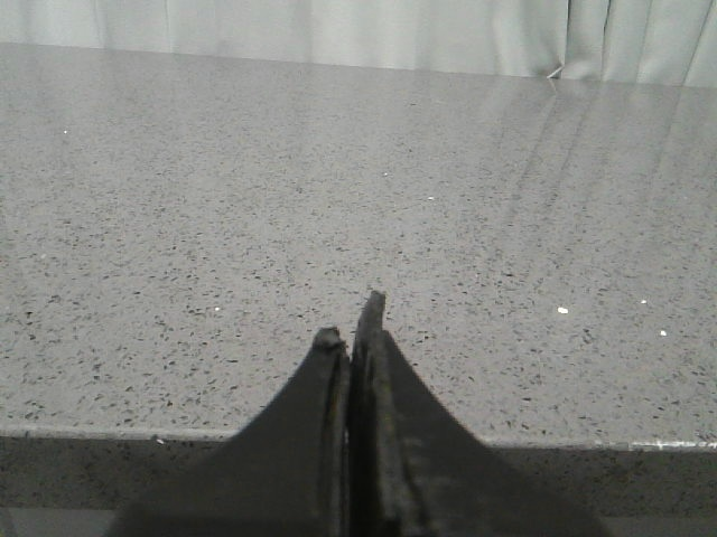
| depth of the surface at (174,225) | 314 mm |
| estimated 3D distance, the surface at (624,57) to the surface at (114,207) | 706 mm |
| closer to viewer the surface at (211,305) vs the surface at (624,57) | the surface at (211,305) |
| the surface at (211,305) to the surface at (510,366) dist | 132 mm |
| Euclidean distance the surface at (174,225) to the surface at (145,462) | 156 mm |
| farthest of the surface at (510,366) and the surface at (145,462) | the surface at (510,366) |
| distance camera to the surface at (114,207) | 328 mm |
